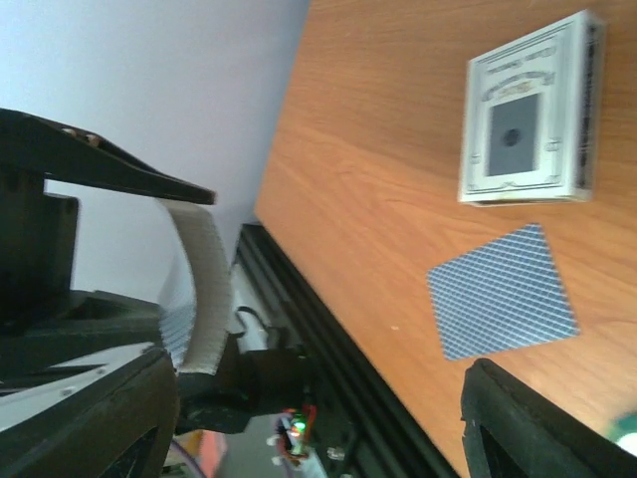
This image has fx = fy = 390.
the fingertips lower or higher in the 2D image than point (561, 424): higher
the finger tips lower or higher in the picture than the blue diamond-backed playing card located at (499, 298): lower
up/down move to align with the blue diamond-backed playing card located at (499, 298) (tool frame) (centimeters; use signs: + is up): -5.8
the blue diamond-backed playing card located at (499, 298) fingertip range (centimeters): 16.7
